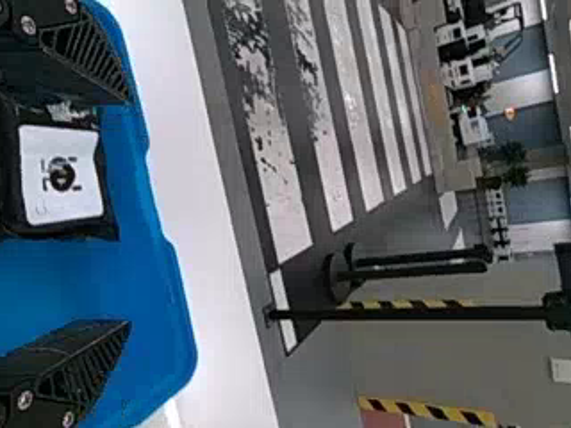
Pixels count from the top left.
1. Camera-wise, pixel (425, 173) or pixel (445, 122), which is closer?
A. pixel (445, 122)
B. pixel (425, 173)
B. pixel (425, 173)
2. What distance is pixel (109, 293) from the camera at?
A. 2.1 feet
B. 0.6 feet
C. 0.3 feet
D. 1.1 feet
D. 1.1 feet
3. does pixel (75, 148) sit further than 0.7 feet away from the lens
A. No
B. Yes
B. Yes
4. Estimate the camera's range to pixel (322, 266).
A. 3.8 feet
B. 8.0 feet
B. 8.0 feet
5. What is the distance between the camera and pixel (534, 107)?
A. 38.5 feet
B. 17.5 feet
A. 38.5 feet
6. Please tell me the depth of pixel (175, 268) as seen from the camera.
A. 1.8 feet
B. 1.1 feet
B. 1.1 feet
